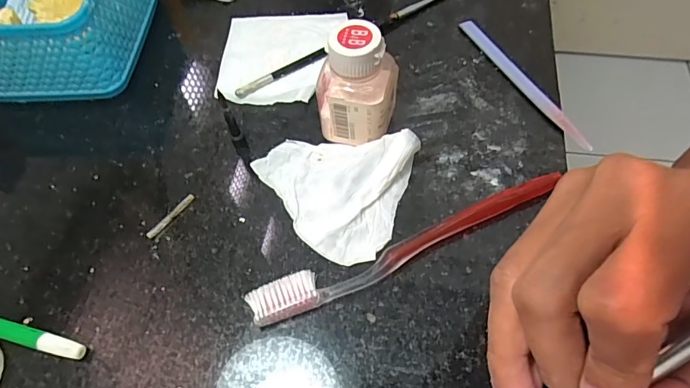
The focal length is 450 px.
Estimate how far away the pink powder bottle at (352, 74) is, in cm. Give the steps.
Edges: (364, 19), (350, 144)
Physical span across the line of sight ≈ 7.5 cm
Span in the image = √((364 - 350)² + (144 - 19)²) = 126 px
Distance from the camera = focal length × physical span / span in the image = 450 × 7.5 / 126 = 26.8 cm
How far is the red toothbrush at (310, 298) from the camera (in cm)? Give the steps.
Edges: (251, 310), (551, 190)
Physical span across the line of sight ≈ 17.7 cm
Span in the image = √((551 - 251)² + (310 - 190)²) = 323 px
Distance from the camera = focal length × physical span / span in the image = 450 × 17.7 / 323 = 24.7 cm
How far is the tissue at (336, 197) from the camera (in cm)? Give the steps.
Edges: (250, 166), (412, 166)
Physical span across the line of sight ≈ 9.6 cm
Span in the image = 412 - 250 = 162 px
Distance from the camera = focal length × physical span / span in the image = 450 × 9.6 / 162 = 26.7 cm
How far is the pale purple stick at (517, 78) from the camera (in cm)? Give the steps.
Edges: (462, 22), (589, 151)
Physical span across the line of sight ≈ 12.4 cm
Span in the image = √((589 - 462)² + (151 - 22)²) = 181 px
Distance from the camera = focal length × physical span / span in the image = 450 × 12.4 / 181 = 30.8 cm
